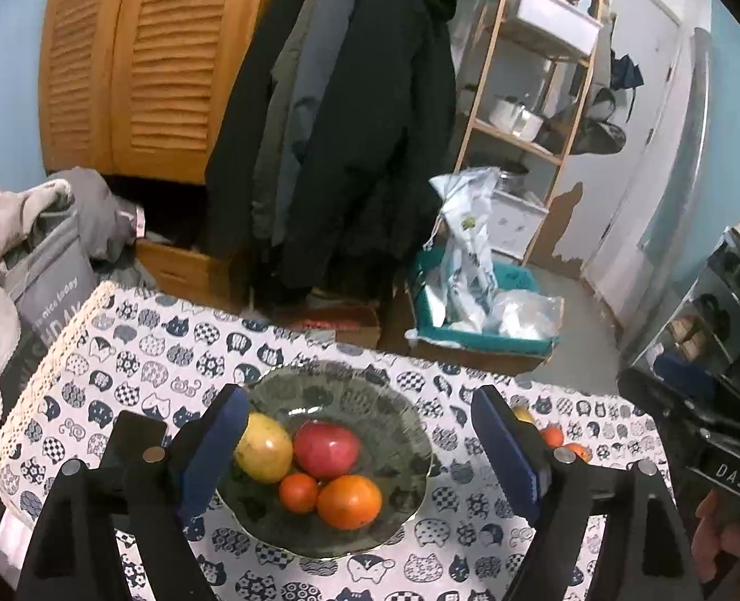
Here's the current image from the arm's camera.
Prompt: What is the Euclidean distance between the surface at (503, 330) and the surface at (413, 507)?
A. 47.4 cm B. 21.8 cm
Response: A

Prompt: How far back from the lens is the surface at (413, 507)?
A. 29.0 cm B. 42.7 cm C. 19.7 cm D. 13.4 cm
Response: A

Prompt: For this image, determine the depth of the surface at (503, 330).
A. 125.5 cm B. 66.7 cm
Response: B

Prompt: which is deeper the surface at (442, 344) or the surface at (338, 366)
A. the surface at (338, 366) B. the surface at (442, 344)
Response: B

Prompt: Checking: how far is the surface at (103, 124) from my camera right now?
A. 52.5 cm B. 101.0 cm
Response: A

